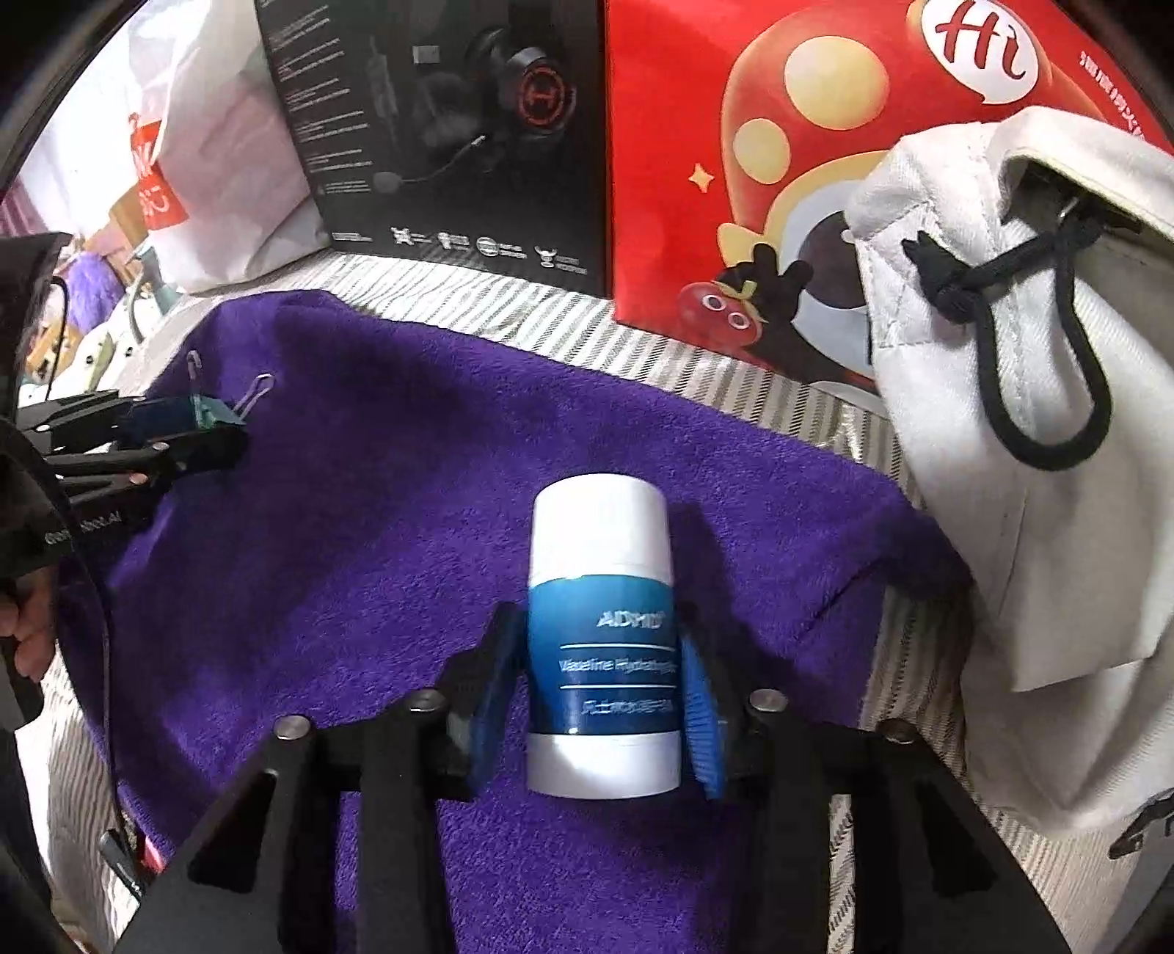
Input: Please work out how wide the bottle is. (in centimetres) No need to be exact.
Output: 3
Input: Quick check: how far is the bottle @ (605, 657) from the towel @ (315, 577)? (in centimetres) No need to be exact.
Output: 11
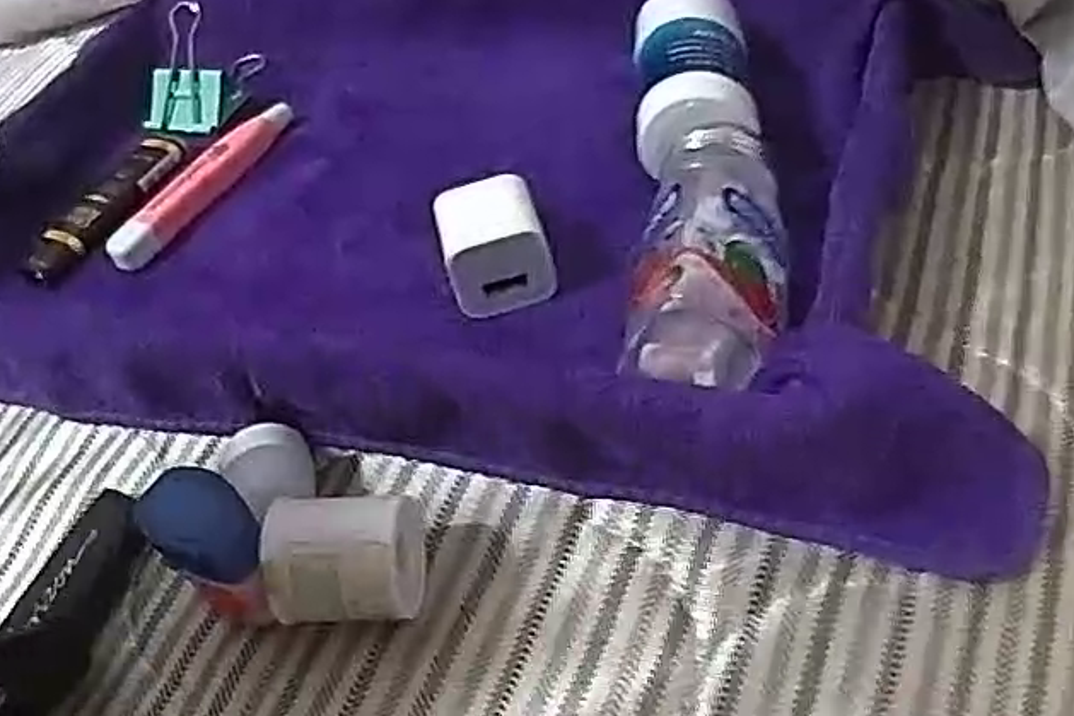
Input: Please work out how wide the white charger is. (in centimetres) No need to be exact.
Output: 3
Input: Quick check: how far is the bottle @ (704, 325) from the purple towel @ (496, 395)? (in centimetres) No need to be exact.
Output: 5
